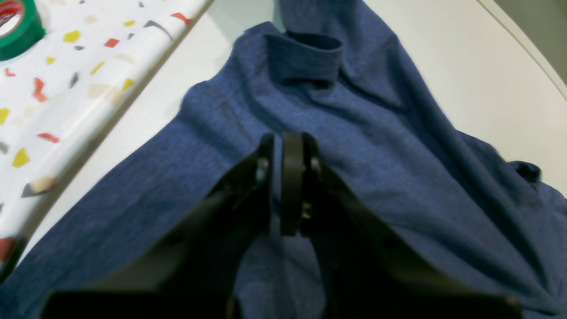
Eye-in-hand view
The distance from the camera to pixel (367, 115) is 0.25 m.
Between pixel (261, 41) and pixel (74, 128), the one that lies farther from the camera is pixel (261, 41).
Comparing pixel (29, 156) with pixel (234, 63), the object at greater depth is pixel (234, 63).
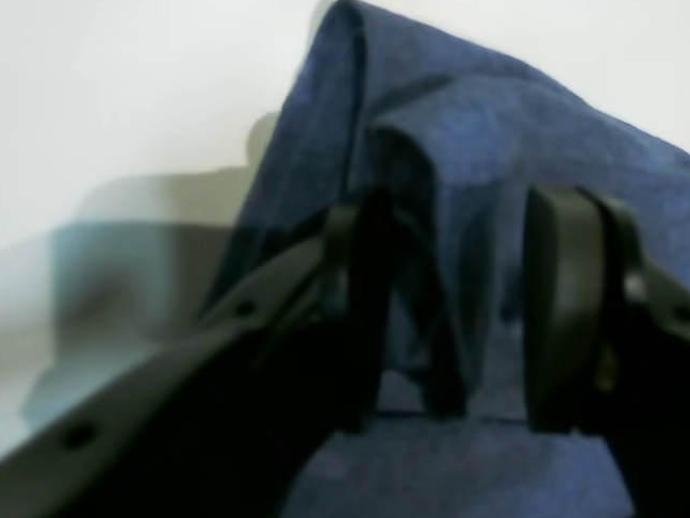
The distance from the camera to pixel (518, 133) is 0.14 m.
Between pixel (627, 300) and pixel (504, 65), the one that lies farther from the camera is pixel (504, 65).
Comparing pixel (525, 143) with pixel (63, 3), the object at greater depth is pixel (525, 143).
